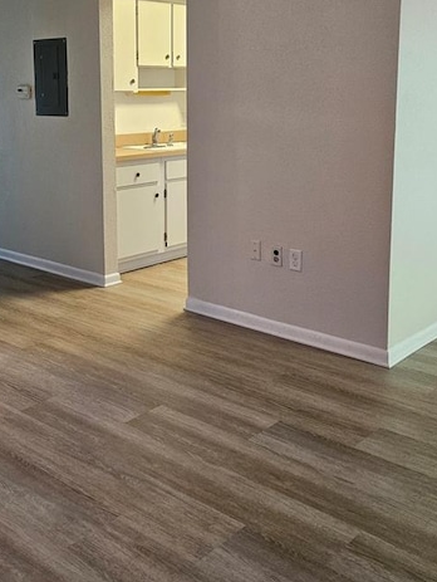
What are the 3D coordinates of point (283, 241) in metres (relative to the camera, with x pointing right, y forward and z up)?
(0.36, 3.96, 0.28)

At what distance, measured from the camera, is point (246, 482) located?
2721 mm

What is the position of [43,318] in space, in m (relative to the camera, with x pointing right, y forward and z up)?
(-1.09, 4.43, -0.17)

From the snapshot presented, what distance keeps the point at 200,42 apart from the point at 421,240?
5.54ft

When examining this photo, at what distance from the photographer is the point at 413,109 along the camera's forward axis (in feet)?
11.5

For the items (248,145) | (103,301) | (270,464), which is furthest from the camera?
(103,301)

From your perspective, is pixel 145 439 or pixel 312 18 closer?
pixel 145 439

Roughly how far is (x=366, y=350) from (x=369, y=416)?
0.63m

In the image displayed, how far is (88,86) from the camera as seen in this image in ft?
15.7

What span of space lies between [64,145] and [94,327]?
155 cm

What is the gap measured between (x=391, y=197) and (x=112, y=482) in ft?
6.15

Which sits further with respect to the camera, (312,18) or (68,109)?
(68,109)

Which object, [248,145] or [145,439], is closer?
[145,439]

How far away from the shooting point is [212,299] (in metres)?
4.44

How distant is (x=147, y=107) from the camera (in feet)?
20.0

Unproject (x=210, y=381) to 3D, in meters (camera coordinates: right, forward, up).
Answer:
(-0.04, 3.55, -0.43)

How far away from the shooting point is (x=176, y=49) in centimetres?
585

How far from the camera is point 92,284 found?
5.15 metres

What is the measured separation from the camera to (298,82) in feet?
12.1

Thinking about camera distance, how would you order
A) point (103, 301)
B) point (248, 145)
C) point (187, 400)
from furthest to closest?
point (103, 301)
point (248, 145)
point (187, 400)

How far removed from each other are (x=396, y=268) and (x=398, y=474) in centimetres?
119

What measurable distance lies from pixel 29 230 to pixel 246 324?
2220 mm

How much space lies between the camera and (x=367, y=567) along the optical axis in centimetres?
230
